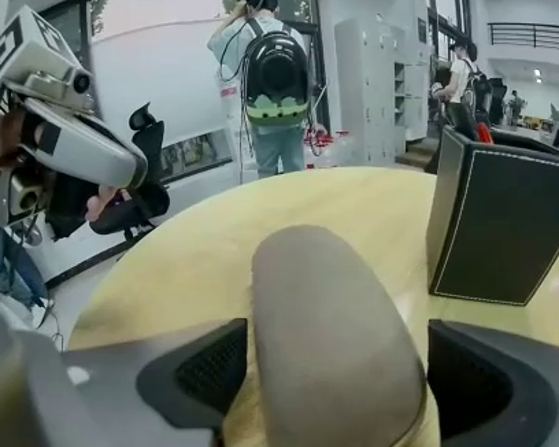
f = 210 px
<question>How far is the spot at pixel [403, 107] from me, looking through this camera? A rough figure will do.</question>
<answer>~2.24 metres.</answer>
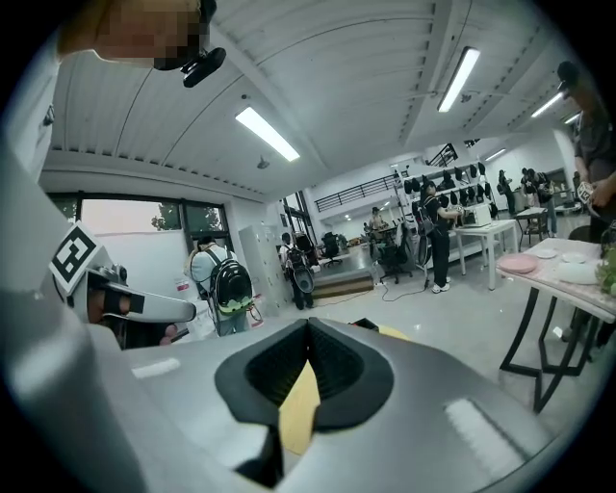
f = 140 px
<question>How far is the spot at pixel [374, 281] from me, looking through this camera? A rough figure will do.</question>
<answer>~2.91 metres.</answer>
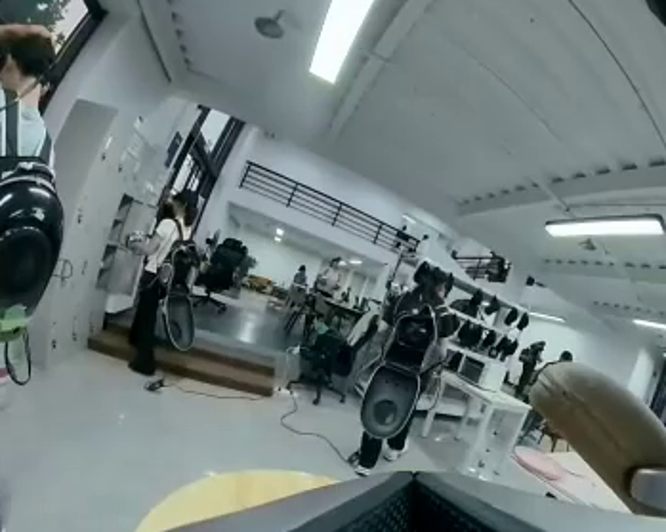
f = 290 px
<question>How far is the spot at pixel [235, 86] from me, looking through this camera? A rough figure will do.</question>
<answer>~3.16 metres.</answer>
